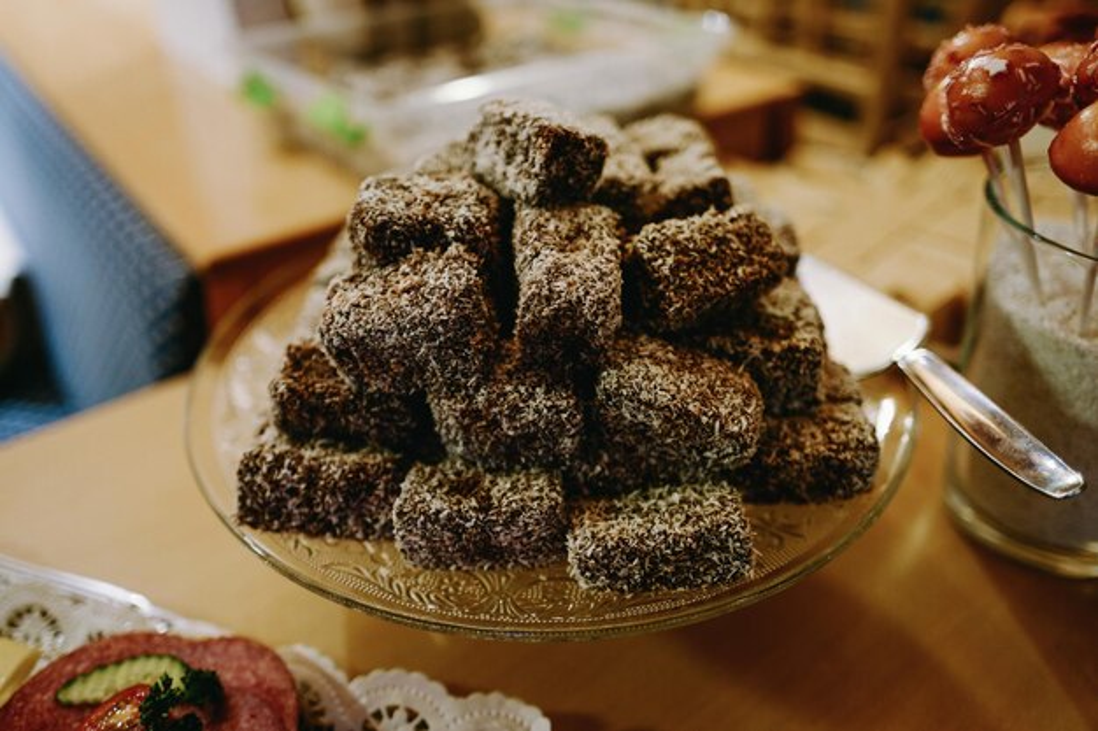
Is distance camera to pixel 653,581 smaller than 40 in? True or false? True.
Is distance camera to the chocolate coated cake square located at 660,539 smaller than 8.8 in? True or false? False.
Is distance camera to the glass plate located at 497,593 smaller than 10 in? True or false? False.
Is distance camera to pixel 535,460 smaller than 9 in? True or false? False.
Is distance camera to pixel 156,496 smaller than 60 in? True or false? True.
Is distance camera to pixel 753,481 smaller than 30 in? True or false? True.
